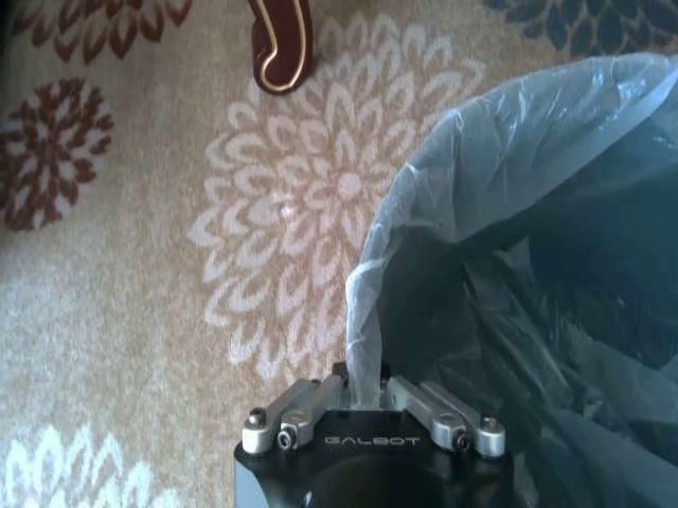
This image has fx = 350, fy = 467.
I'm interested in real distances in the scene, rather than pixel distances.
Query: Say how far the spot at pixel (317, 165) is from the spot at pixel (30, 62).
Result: 67.0 cm
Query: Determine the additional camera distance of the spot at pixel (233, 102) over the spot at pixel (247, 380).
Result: The spot at pixel (233, 102) is farther by 11.5 cm.
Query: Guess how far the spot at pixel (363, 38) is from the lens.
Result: Close to 58.7 cm.
